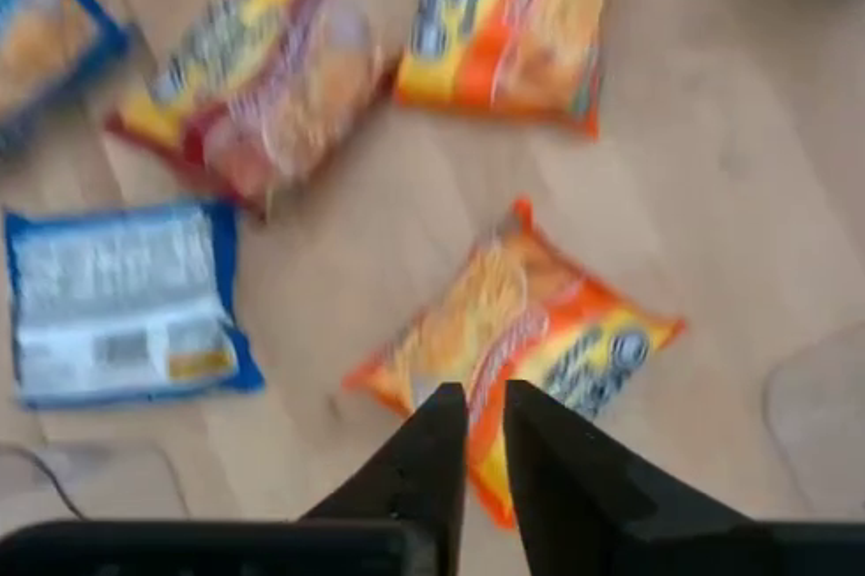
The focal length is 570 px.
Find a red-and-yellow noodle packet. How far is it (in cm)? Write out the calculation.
Position in the image: (503, 48)
Edges: (409, 48), (599, 60)
Size in the image = sqrt((599 - 409)**2 + (60 - 48)**2) = 190 px
Real size ~ 10.3 cm
Depth = focal length * real size / size in the image = 570 * 10.3 / 190 = 30.9 cm
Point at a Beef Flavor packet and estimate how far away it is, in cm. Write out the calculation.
Position in the image: (127, 336)
Edges: (12, 312), (232, 297)
Size in the image = sqrt((232 - 12)**2 + (312 - 297)**2) = 221 px
Real size ~ 12.0 cm
Depth = focal length * real size / size in the image = 570 * 12.0 / 221 = 31.0 cm
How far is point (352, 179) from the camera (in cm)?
33.3
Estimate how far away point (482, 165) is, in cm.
32.9
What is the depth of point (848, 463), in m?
0.298
